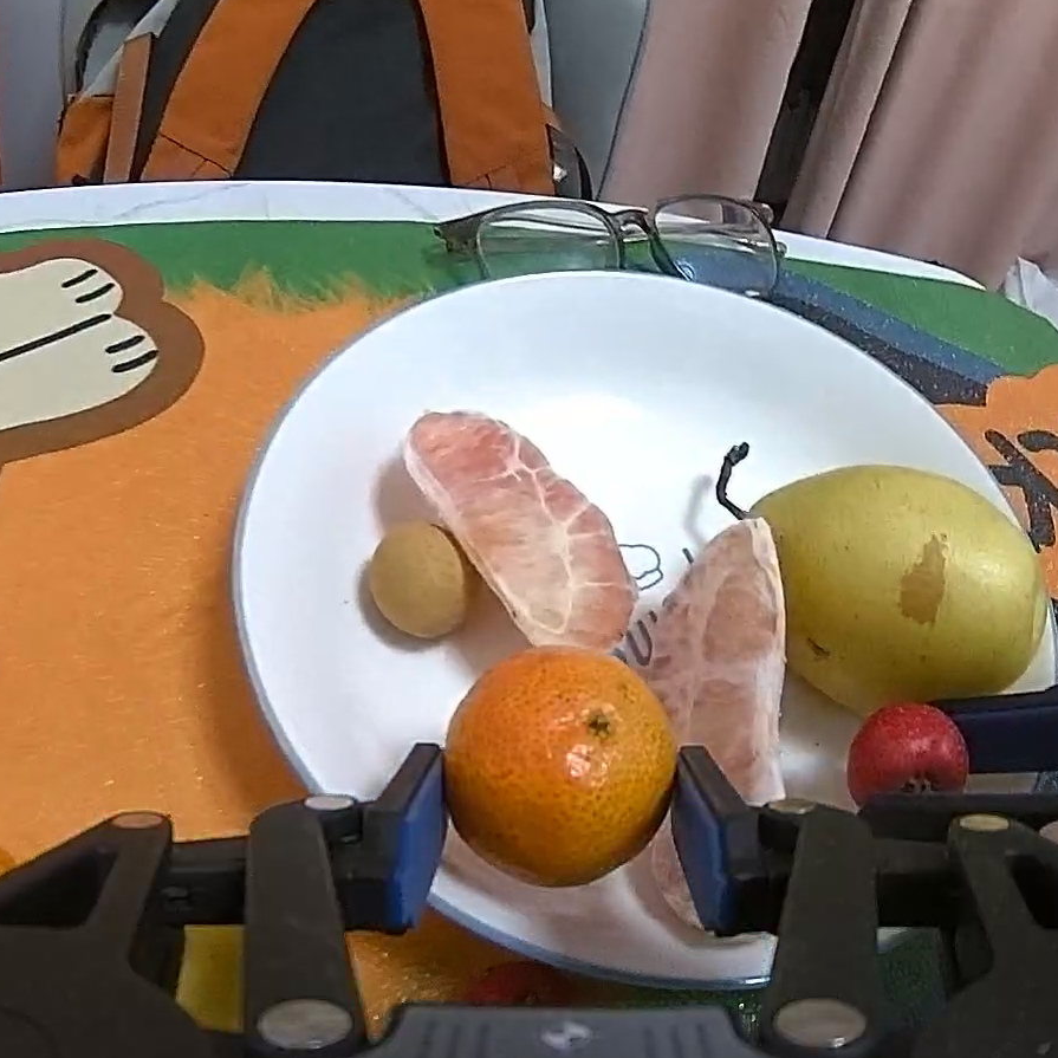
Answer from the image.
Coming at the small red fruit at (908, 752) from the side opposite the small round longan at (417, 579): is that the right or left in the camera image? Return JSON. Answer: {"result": "right"}
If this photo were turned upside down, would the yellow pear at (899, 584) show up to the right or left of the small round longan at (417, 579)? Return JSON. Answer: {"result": "left"}
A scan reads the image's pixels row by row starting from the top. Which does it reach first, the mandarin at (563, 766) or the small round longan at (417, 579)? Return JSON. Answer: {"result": "the small round longan"}
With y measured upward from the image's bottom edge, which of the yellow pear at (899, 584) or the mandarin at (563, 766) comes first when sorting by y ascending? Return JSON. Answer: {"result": "the mandarin"}
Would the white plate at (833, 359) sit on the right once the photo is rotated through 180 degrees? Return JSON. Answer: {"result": "no"}
